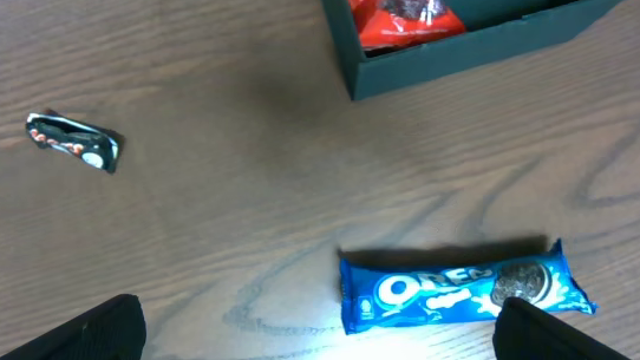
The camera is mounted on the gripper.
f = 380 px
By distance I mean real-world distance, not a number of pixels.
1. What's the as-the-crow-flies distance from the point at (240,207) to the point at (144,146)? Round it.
around 4 in
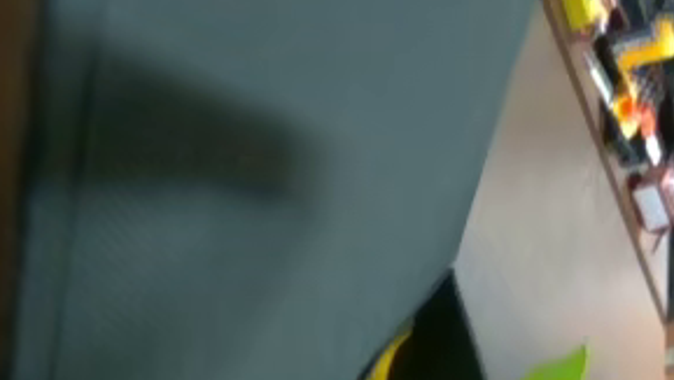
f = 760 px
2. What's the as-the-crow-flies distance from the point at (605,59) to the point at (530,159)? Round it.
around 17 in
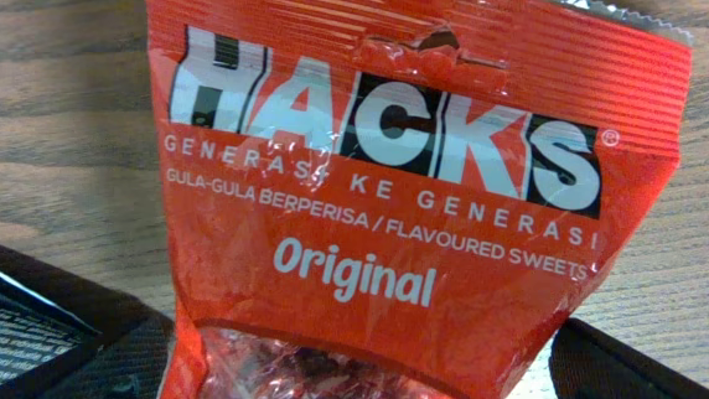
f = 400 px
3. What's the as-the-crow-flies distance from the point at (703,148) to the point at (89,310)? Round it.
around 7 in
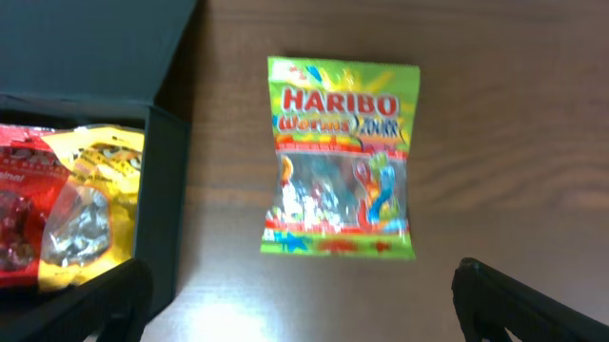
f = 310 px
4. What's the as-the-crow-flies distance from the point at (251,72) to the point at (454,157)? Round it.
around 9 in
